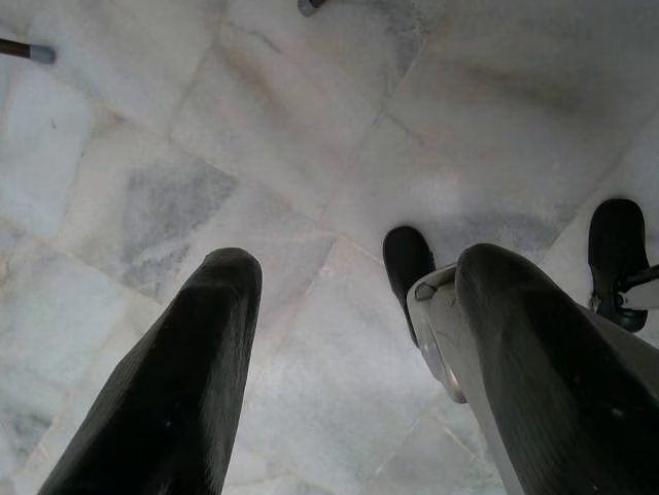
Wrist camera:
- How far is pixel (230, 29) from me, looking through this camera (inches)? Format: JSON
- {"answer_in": 25.2}
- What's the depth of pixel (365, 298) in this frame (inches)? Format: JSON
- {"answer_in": 25.9}
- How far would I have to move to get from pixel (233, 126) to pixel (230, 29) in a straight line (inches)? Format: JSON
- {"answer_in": 5.8}
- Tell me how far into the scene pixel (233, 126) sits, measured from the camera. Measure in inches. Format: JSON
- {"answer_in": 25.6}
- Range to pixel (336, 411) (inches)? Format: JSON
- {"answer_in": 26.9}
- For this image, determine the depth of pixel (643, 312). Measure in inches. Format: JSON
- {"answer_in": 22.1}
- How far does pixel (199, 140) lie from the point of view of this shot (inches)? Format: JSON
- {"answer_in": 26.0}
